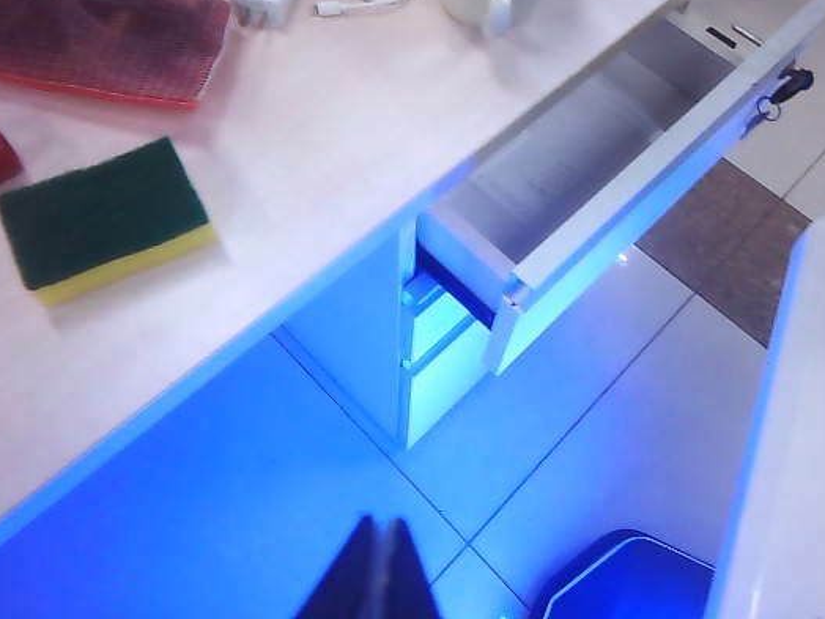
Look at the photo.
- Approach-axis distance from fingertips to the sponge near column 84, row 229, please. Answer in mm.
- 294 millimeters
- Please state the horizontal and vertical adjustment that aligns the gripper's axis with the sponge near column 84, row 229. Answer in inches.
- left by 8.0 inches, then down by 4.4 inches
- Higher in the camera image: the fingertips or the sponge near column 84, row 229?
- the sponge near column 84, row 229
